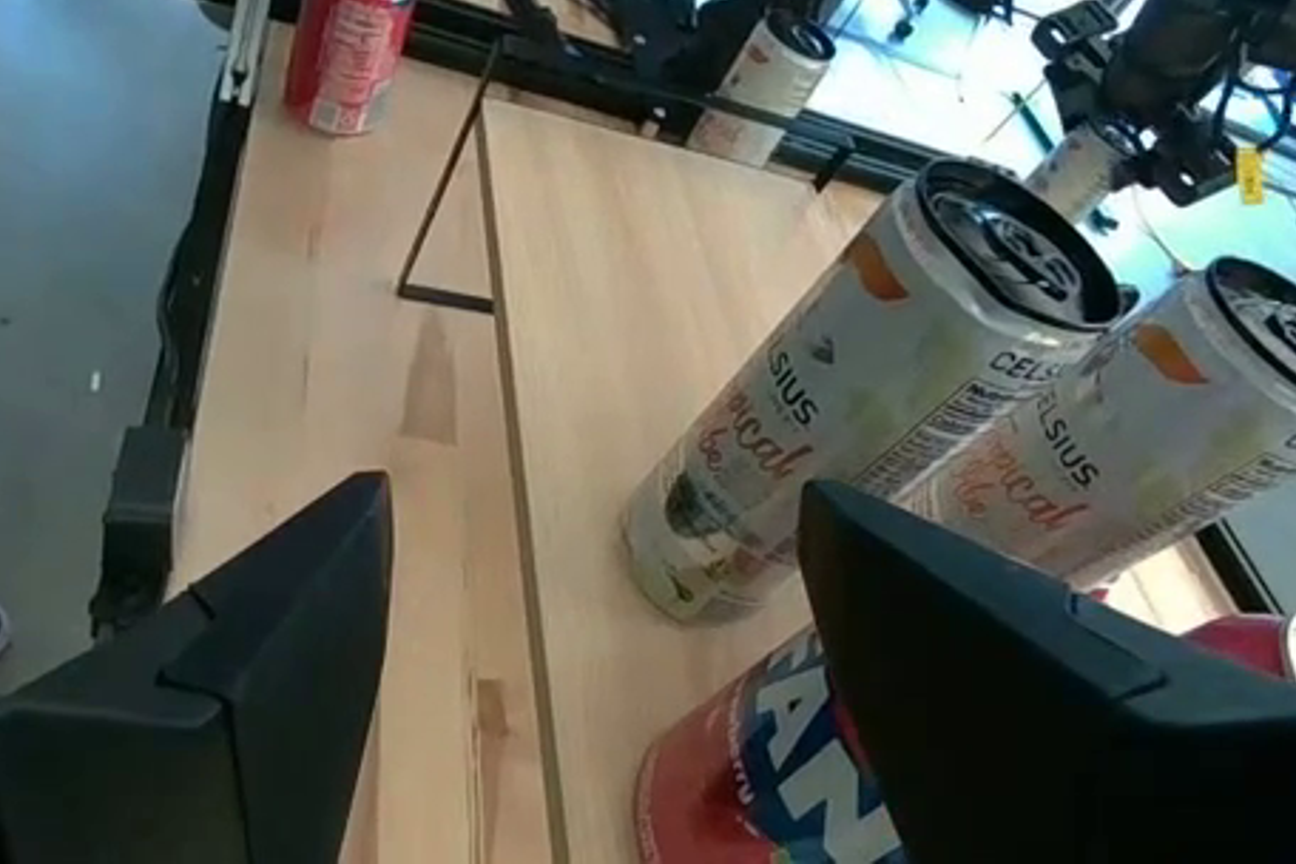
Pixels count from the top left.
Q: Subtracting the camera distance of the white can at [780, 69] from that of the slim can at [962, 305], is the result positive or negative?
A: Negative
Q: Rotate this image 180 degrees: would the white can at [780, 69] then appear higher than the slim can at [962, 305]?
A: No
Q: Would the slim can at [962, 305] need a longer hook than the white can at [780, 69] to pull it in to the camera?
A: No
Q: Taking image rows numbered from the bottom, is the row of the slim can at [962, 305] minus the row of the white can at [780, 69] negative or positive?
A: Negative
